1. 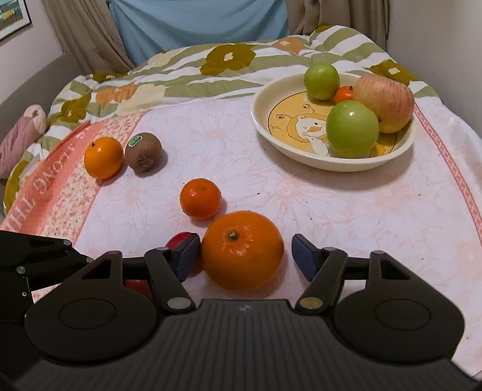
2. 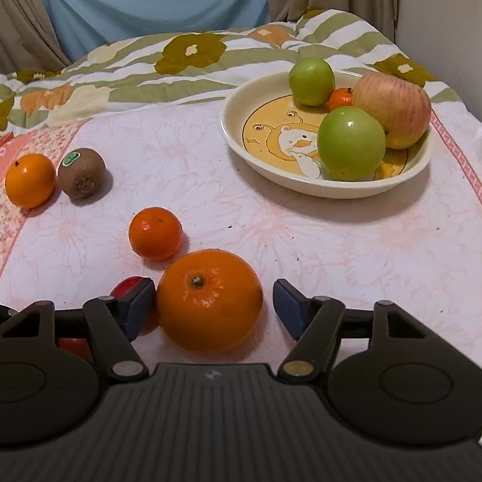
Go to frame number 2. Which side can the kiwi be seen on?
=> left
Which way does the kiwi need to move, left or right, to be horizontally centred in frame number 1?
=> right
